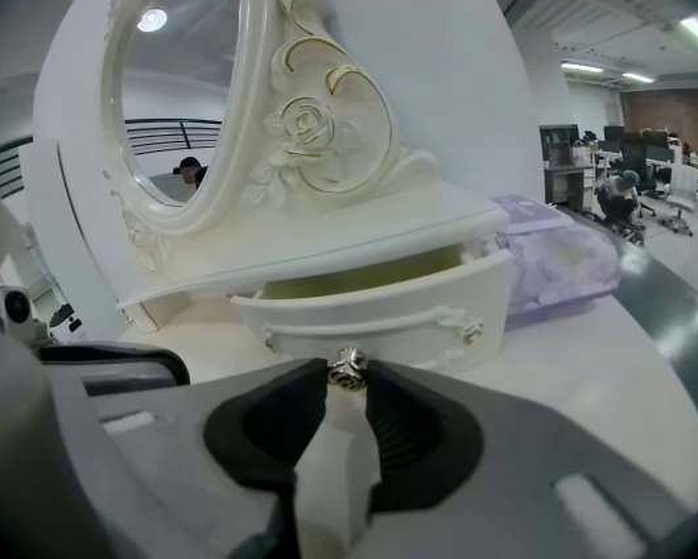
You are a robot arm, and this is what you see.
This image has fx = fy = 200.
Q1. Which is further into the scene, the surface at <404, 198> or the small curved drawer @ <381, 302>?
Options: the small curved drawer @ <381, 302> | the surface at <404, 198>
A1. the surface at <404, 198>

Q2. Distance, the surface at <385, 108> to the surface at <525, 216>?
Options: 6.3 inches | 13.2 inches | 27.7 inches
A2. 6.3 inches

Q3. which is deeper the surface at <217, 152> or the surface at <525, 216>
Options: the surface at <217, 152> | the surface at <525, 216>
A3. the surface at <217, 152>

Q4. Which is farther from the spot the photo was taken from, the surface at <405, 226> or the surface at <191, 149>?
Options: the surface at <191, 149> | the surface at <405, 226>
A4. the surface at <191, 149>

Q5. Is distance camera to the surface at <500, 106> smaller than 3 inches?
Options: No | Yes
A5. No

